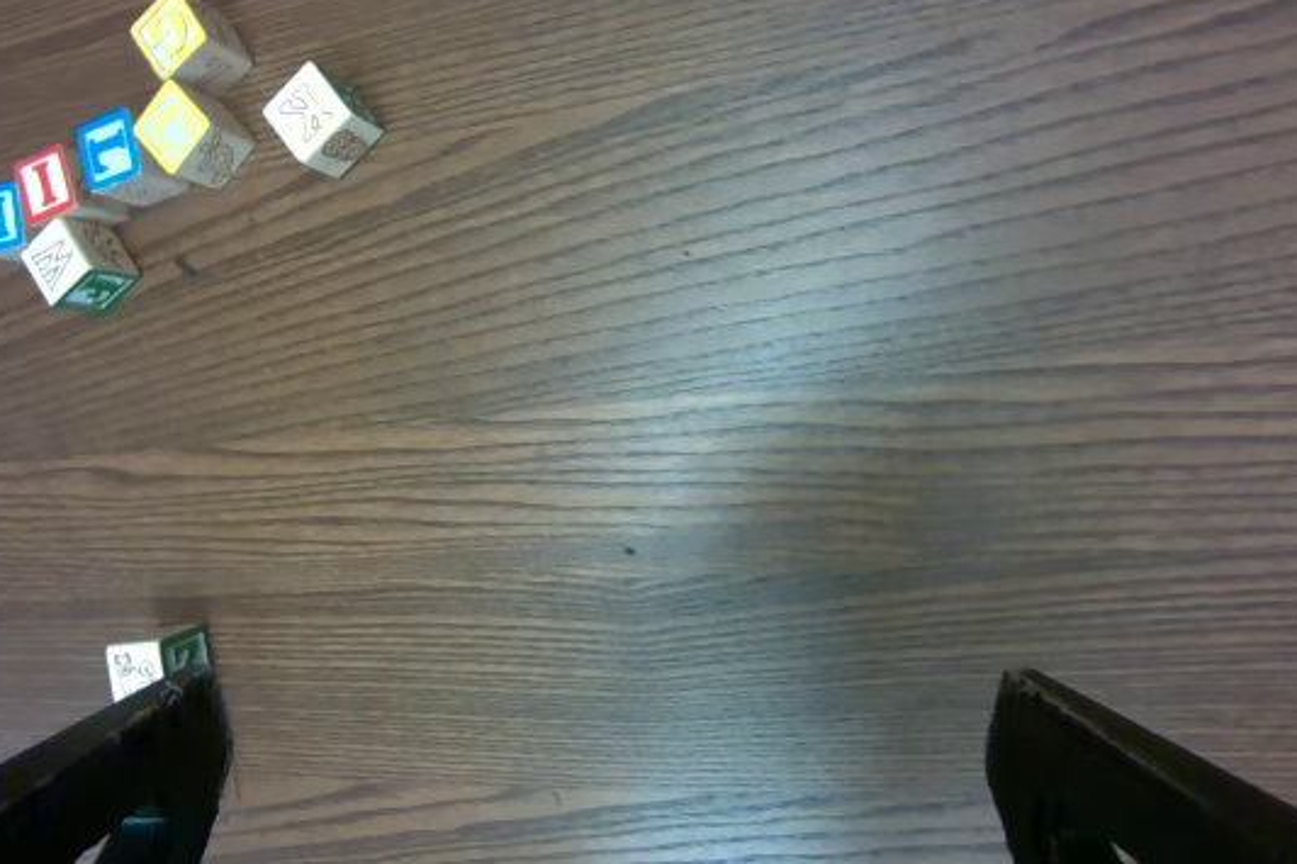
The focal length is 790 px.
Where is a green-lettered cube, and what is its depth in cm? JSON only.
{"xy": [79, 264], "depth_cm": 35.4}
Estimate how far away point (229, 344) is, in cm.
37.1
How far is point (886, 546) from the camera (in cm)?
29.9
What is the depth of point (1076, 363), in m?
0.279
